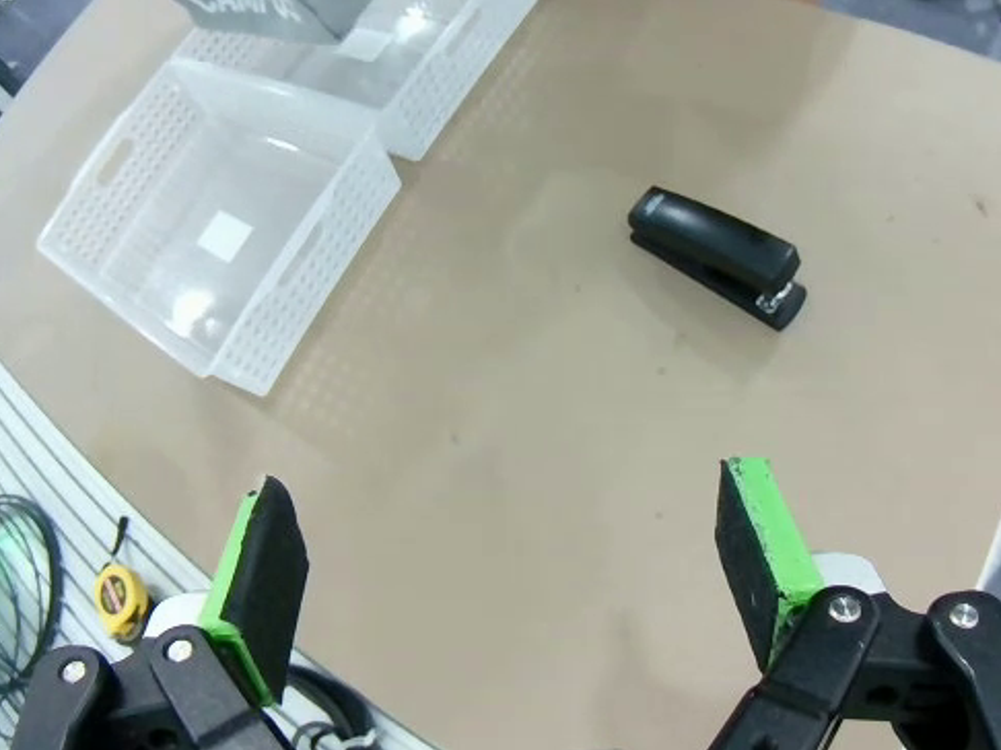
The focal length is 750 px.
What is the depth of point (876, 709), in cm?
9.7
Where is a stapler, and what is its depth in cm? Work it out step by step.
Location: (717, 256)
Opposite edges: (639, 200), (805, 299)
Span in pixels = sqrt((805 - 639)^2 + (299 - 200)^2) = 193 px
Real span ≈ 11.9 cm
Distance = focal length * real span / span in pixels = 750 * 11.9 / 193 = 46.2 cm
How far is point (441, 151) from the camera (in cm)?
56.5
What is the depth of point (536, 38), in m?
0.599
